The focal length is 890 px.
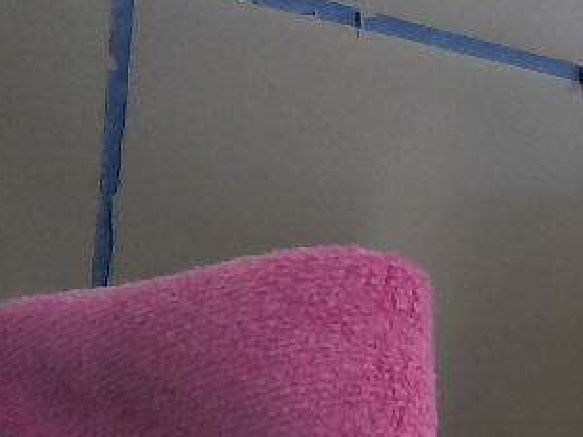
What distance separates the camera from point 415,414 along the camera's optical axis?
191 mm

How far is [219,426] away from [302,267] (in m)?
0.040

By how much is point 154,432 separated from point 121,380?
15 mm

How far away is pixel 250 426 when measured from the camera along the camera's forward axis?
0.191 metres

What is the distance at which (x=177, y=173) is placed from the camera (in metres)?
0.429

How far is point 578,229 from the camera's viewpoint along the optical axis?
1.933ft

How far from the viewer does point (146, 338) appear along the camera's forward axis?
210mm

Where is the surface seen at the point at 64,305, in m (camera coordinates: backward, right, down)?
(-0.229, -0.057, 0.022)

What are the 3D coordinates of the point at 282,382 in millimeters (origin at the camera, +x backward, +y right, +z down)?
(-190, -2, 35)

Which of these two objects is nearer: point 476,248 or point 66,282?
point 66,282

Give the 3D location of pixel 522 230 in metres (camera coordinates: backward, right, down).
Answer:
(-0.559, 0.147, 0.008)

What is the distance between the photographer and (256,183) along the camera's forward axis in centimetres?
45.1

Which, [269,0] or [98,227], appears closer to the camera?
[98,227]

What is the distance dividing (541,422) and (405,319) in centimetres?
43.2

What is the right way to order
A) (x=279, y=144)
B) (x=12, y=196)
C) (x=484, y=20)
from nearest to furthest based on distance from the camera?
1. (x=12, y=196)
2. (x=279, y=144)
3. (x=484, y=20)

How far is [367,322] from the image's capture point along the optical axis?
0.196 m

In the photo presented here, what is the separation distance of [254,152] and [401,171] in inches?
3.78

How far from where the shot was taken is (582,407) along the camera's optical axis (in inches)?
23.99

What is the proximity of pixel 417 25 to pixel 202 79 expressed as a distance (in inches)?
5.35

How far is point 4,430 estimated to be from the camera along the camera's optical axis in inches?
9.27

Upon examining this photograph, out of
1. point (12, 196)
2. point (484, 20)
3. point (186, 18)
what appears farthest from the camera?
point (484, 20)

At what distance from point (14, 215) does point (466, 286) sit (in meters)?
0.271
